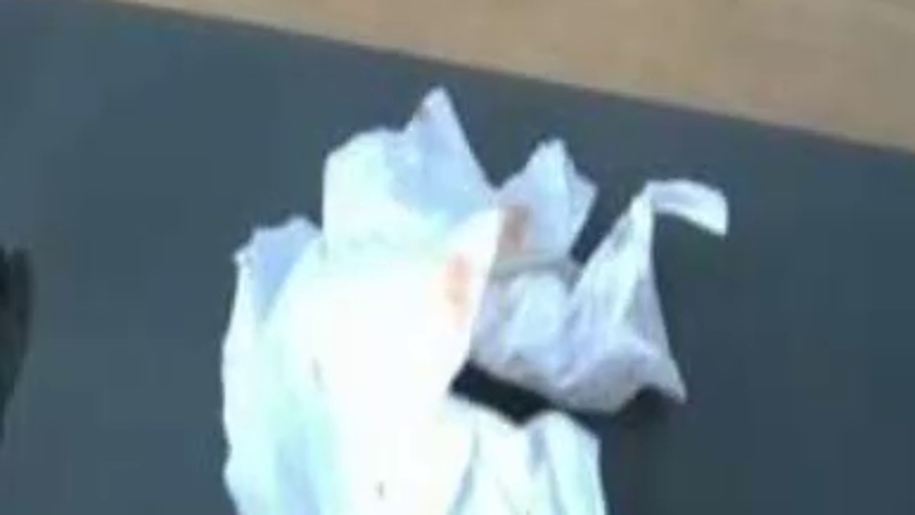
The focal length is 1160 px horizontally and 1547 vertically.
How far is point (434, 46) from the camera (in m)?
0.232
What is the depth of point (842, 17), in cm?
24.6
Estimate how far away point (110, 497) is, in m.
0.182
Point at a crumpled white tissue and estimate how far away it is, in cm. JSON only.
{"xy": [451, 485], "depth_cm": 16.2}
